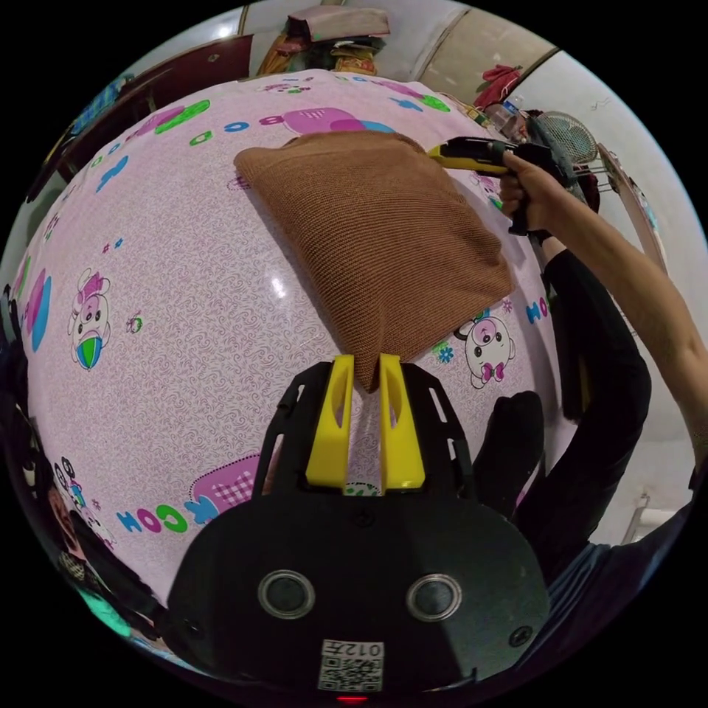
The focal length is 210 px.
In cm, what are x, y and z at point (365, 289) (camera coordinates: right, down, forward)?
(0.7, -6.2, 18.2)

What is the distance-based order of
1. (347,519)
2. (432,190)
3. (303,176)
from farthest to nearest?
(432,190)
(303,176)
(347,519)

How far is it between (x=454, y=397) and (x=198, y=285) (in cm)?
34.9

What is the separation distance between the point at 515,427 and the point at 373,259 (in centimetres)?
27.4

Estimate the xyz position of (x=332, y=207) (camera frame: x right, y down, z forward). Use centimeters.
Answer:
(-2.3, -14.1, 16.3)

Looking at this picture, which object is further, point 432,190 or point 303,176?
point 432,190

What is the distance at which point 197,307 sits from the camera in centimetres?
18.6

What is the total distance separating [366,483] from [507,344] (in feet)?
1.022

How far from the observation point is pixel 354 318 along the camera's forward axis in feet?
0.617

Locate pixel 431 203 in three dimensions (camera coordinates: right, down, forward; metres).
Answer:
(0.096, -0.198, 0.213)

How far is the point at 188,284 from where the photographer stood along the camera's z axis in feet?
0.598

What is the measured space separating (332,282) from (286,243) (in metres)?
0.094

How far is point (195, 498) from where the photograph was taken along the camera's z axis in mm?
170

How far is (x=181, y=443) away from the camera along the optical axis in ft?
0.567

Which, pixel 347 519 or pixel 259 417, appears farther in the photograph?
pixel 259 417

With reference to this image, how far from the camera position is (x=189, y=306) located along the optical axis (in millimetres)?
183

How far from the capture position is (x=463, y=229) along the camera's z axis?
234mm

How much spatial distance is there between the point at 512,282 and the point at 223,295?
0.432 m

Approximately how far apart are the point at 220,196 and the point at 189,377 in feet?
0.782

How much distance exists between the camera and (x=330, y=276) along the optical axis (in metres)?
0.180

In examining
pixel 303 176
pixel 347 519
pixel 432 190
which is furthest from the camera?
pixel 432 190

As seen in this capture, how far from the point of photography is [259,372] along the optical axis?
0.660 ft

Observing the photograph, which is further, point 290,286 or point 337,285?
point 290,286
